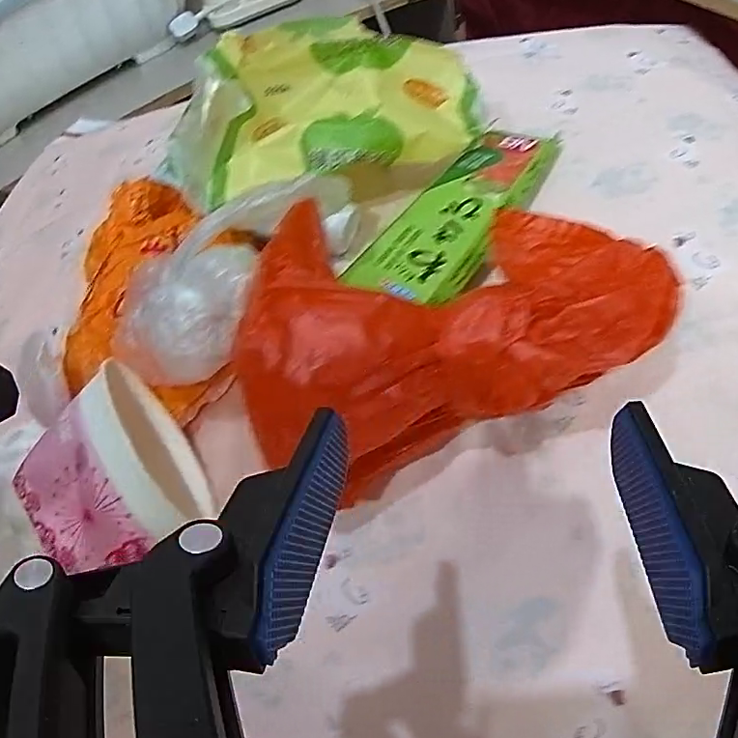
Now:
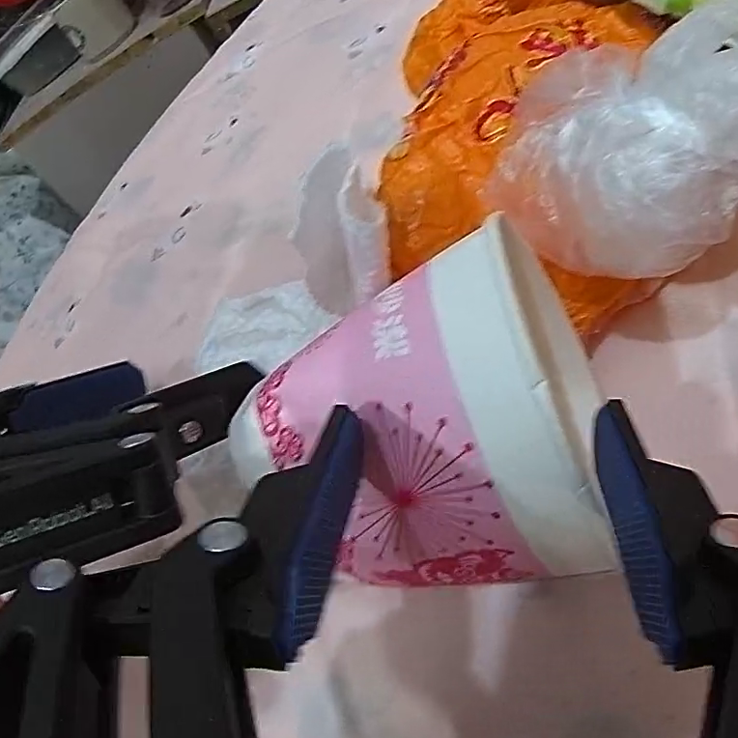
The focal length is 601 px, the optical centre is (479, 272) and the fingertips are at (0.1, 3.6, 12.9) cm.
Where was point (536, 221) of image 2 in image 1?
[135, 361]
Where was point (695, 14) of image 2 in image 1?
[195, 230]
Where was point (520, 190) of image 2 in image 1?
[124, 345]
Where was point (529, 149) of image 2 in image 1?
[126, 321]
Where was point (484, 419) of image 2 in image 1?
[115, 475]
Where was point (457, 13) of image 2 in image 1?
[118, 222]
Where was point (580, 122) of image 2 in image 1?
[143, 303]
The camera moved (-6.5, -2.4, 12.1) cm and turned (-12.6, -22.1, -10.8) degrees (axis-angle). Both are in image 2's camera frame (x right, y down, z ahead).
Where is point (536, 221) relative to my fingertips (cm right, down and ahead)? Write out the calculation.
Same point in image 1: (135, 361)
Lens distortion: too large to triangulate
Estimated depth: about 14.3 cm
Right of the camera = (x - centre x) * depth / focal length = (536 - 479) * 14.3 / 601 = 1.4 cm
Down from the camera = (y - centre y) * depth / focal length = (221 - 272) * 14.3 / 601 = -1.2 cm
From the fingertips = (right, down, depth) - fingertips = (1.4, -1.2, 14.3) - (0.1, 3.6, 12.9) = (1.3, -4.8, 1.4) cm
If I closed now, would that point be between the fingertips? no
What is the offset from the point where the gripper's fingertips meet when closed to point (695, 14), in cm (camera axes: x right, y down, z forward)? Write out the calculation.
Same point in image 1: (195, 230)
Lens distortion: too large to triangulate
Estimated depth: about 12.4 cm
Right of the camera: about 5.0 cm
Down from the camera: about -6.0 cm
From the fingertips = (right, down, depth) - fingertips = (5.0, -6.0, 12.4) - (0.1, 3.6, 12.9) = (4.9, -9.6, -0.5) cm
If I closed now, would that point be between the fingertips? no
